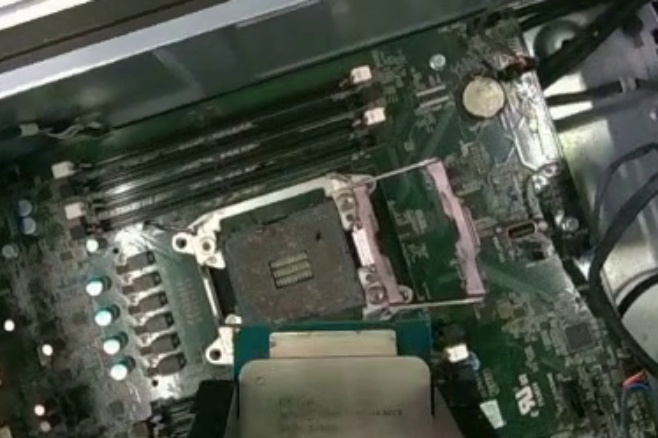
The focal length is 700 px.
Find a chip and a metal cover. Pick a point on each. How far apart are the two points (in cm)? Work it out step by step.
Chip: pixel (291, 266), depth ≈ 33.3 cm
Metal cover: pixel (338, 428), depth ≈ 15.4 cm
Gap across the image ≈ 1.2 cm
Depth gap = 33.3 − 15.4 = 17.9 cm
Total distance = √(gap across the image² + depth gap²) = √(1.2² + 17.9²) = 17.9 cm
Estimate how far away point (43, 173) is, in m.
0.343
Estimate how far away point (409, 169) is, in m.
0.337
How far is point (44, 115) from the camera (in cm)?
29.5
